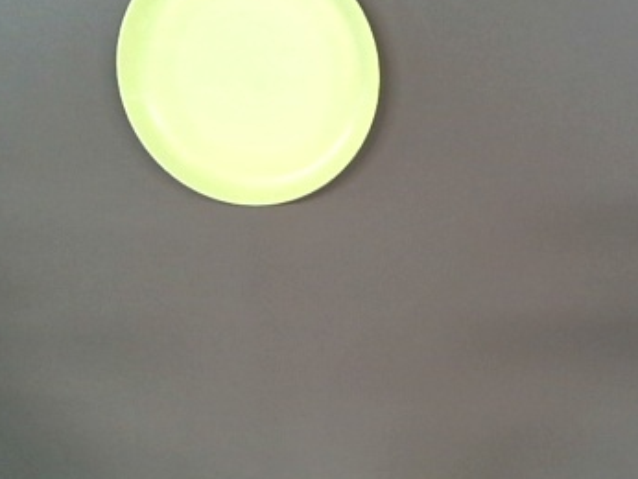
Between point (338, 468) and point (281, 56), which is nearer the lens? point (281, 56)
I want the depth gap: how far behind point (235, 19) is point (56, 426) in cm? 10.3
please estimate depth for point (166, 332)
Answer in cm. 59.2
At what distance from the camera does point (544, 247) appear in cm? 54.5
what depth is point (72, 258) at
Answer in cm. 58.3
